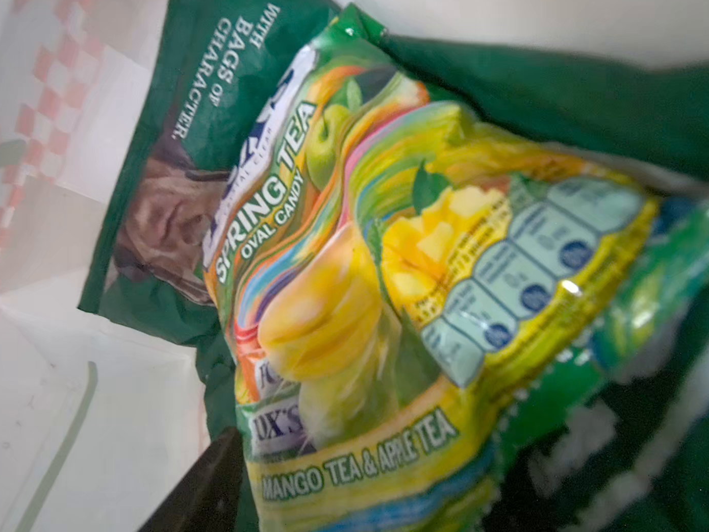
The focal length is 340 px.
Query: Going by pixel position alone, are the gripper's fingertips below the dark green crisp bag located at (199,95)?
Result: Yes
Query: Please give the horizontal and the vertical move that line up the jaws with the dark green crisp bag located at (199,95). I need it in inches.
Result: Left by 2.0 in, up by 3.1 in
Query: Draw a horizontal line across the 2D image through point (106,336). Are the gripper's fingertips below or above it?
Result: Below
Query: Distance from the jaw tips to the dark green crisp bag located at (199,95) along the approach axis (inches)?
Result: 3.0 in
